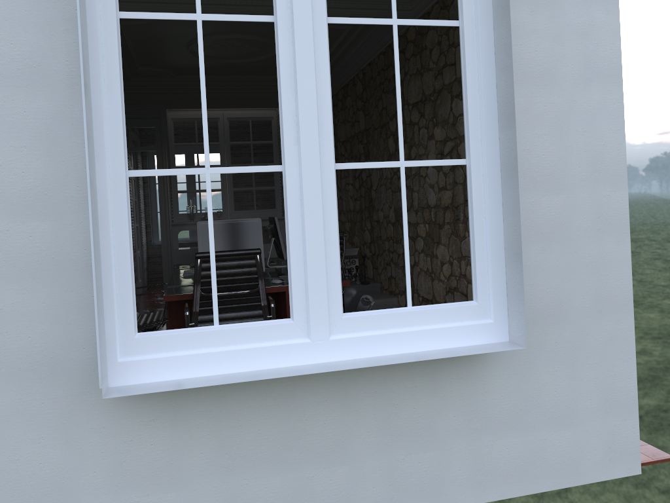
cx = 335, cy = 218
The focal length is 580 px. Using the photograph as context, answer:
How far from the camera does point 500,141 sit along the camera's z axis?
2284mm

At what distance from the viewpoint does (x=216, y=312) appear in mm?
2074

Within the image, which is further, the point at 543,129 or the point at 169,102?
the point at 169,102

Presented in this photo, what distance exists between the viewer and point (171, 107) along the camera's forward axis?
7.43 meters

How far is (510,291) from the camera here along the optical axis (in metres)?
2.27

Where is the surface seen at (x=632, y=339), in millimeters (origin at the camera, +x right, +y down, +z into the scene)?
(1331, 539, 2592)

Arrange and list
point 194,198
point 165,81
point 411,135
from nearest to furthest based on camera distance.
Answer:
point 411,135
point 165,81
point 194,198

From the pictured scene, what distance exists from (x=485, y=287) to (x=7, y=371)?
1.77 metres

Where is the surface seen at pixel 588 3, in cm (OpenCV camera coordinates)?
(111, -94, 254)

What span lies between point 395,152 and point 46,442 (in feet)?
13.2

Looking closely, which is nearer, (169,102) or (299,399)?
(299,399)

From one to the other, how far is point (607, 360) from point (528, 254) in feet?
2.01

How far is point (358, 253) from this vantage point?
6.51 meters

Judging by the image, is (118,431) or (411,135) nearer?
(118,431)

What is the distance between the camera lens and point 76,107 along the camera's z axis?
206 centimetres

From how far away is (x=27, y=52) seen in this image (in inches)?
79.5

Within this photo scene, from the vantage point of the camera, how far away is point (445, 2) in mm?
4225

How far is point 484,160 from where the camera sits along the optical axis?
228 centimetres

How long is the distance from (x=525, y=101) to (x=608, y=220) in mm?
649

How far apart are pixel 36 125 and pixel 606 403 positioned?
2.57 meters

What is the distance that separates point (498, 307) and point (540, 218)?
47 centimetres

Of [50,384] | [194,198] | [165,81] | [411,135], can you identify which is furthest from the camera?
[194,198]

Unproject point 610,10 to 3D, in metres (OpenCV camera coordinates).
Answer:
(1.22, -0.92, 2.57)
